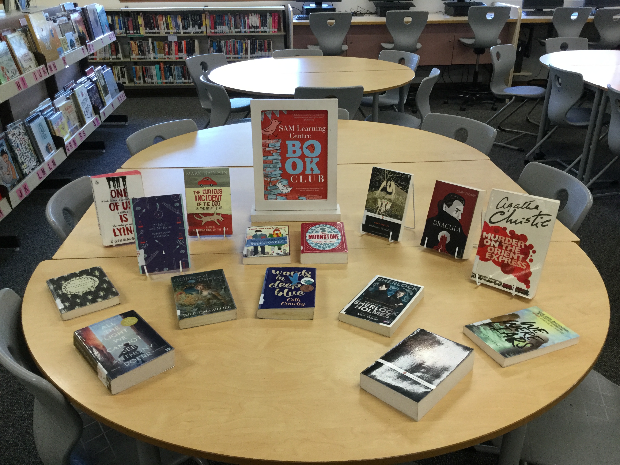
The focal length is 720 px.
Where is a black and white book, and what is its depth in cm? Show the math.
Position in the image: (418, 372)
Edge pixels: (368, 392), (472, 349)
Span in pixels = sqrt((472 - 368)**2 + (392 - 349)**2) = 113 px
Real span ~ 20.1 cm
Depth = focal length * real span / span in pixels = 720 * 20.1 / 113 = 128.1 cm
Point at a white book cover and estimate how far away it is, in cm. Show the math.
Position in the image: (514, 241)
Edge pixels: (502, 288), (527, 194)
Span in pixels = sqrt((527 - 502)**2 + (288 - 194)**2) = 97 px
Real span ~ 20.5 cm
Depth = focal length * real span / span in pixels = 720 * 20.5 / 97 = 152.2 cm
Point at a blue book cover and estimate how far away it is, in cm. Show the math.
Position in the image: (160, 234)
Edge pixels: (155, 196), (165, 272)
Span in pixels = sqrt((165 - 155)**2 + (272 - 196)**2) = 77 px
Real span ~ 17.1 cm
Depth = focal length * real span / span in pixels = 720 * 17.1 / 77 = 159.9 cm
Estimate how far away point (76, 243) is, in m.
1.755
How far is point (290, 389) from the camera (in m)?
1.311
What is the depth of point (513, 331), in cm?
139.8
